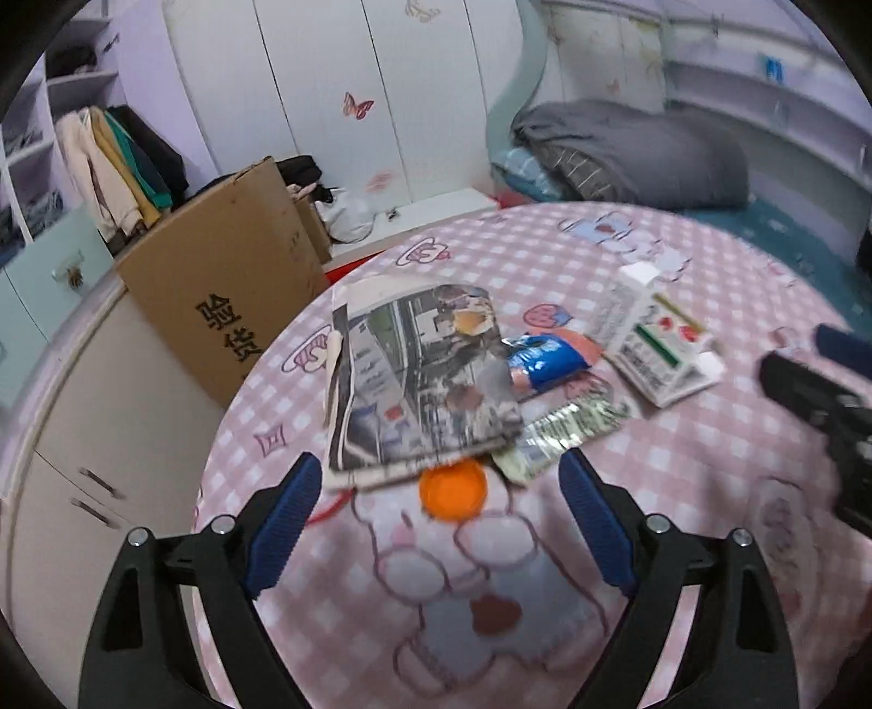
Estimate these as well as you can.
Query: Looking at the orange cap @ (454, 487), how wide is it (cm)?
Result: 3.1 centimeters
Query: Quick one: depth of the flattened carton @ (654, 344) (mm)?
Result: 145 millimeters
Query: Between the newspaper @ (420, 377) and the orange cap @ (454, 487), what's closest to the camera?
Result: the orange cap
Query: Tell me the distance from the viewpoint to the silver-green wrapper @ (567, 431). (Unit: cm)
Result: 14.8 centimeters
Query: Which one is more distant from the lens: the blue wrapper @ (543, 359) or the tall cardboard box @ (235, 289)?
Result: the tall cardboard box
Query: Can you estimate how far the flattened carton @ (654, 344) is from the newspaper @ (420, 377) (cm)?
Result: 12.1 centimeters
